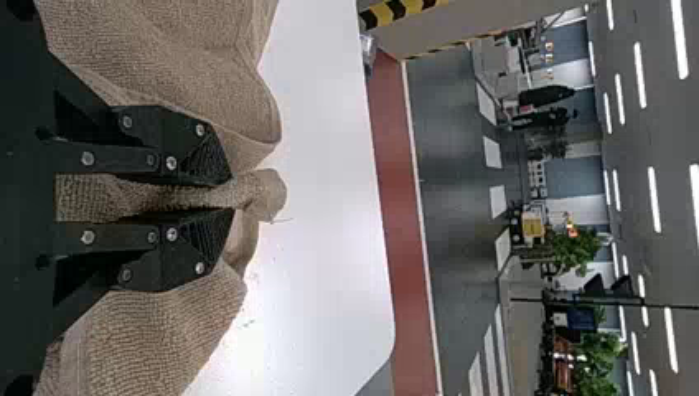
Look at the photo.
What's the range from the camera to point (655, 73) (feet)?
19.8

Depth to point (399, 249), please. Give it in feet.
8.7

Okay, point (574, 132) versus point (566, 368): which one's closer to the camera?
point (566, 368)

